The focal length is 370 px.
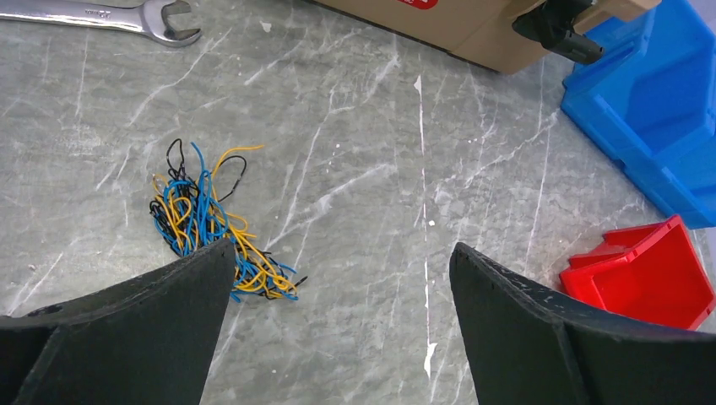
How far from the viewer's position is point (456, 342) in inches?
14.49

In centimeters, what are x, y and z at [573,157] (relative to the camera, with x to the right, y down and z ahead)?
(31.1, -6.8, 52.0)

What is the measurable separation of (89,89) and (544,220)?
49.6 cm

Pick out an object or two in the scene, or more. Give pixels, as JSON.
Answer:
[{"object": "steel open-ended wrench", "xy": [100, 15]}]

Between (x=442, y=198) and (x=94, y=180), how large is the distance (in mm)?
317

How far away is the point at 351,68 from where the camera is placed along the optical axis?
0.388 m

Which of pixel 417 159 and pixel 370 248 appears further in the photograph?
pixel 417 159

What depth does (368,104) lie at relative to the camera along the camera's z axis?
1.269 feet

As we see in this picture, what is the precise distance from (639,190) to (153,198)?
0.675 metres

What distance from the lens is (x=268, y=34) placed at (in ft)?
1.162

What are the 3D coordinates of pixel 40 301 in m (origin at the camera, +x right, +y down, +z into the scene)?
(-0.210, 0.064, 0.239)

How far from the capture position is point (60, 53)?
0.903ft

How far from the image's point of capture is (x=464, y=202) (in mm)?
414

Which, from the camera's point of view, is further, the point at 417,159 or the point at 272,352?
the point at 417,159

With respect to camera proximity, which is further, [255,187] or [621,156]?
[621,156]

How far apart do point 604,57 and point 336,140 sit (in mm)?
408

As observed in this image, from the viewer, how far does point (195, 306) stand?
11.2 cm

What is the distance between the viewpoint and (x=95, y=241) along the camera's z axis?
0.851ft
